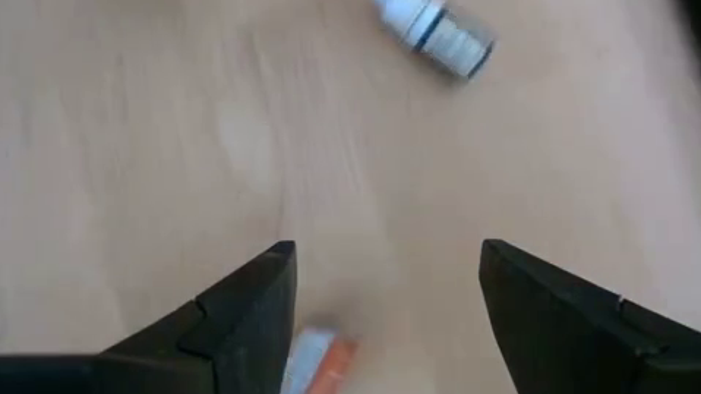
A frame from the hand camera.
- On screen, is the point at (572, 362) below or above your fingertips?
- In the frame, the point at (572, 362) is below the fingertips.
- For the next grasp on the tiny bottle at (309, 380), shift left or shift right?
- Going by the photo, left.
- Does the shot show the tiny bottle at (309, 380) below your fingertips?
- Yes.
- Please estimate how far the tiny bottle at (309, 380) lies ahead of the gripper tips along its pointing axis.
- Estimated 0.026 meters.
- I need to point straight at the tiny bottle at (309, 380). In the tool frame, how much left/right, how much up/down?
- It's 0.021 meters left and 0.061 meters down.
